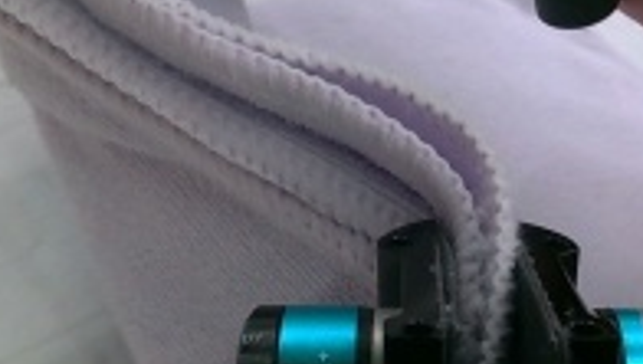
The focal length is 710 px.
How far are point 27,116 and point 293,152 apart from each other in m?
0.137

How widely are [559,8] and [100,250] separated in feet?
0.456

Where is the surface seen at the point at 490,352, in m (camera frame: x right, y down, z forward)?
(0.022, 0.022, 0.090)

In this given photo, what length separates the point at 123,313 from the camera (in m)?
0.175

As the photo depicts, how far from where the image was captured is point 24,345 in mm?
171

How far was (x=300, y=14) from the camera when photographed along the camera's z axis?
302mm

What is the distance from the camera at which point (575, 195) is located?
0.272 metres

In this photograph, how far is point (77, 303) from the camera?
182 millimetres

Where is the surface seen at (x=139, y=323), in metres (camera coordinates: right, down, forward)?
(-0.042, 0.034, 0.172)

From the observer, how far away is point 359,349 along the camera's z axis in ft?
0.260

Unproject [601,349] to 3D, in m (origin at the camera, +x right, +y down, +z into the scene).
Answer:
(0.030, 0.018, 0.072)

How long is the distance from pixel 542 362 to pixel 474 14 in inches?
11.53

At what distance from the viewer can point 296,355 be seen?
0.080m

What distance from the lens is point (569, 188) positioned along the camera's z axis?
0.274 metres

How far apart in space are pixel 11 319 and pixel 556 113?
23.1 centimetres

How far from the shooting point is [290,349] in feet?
0.263

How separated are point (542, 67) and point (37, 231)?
23.8 cm
